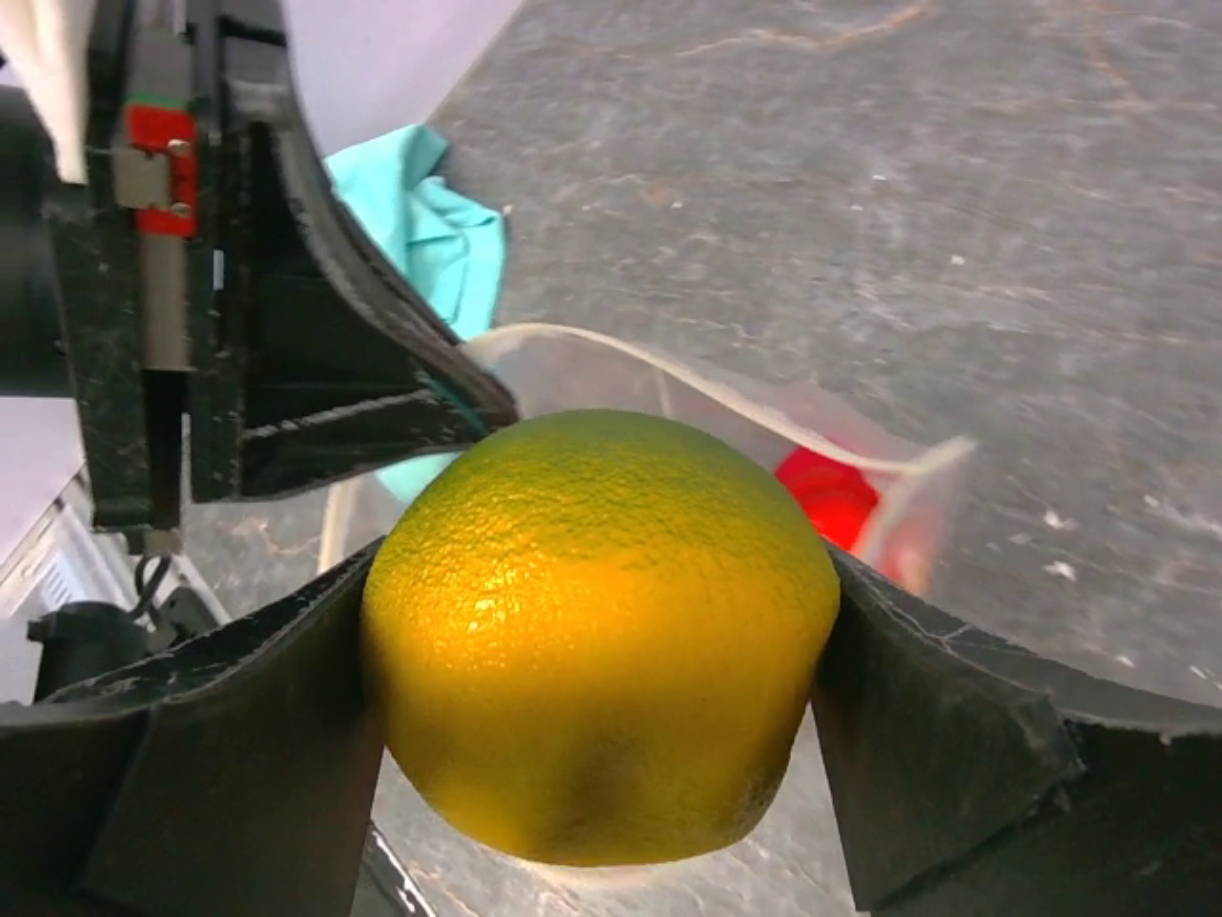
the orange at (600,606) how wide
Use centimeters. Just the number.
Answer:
6.7
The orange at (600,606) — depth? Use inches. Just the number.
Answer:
3.8
